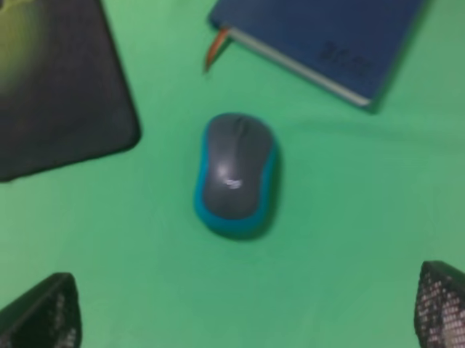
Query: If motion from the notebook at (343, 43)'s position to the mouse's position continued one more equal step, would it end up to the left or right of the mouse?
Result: left
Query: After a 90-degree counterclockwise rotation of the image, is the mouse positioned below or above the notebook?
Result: below
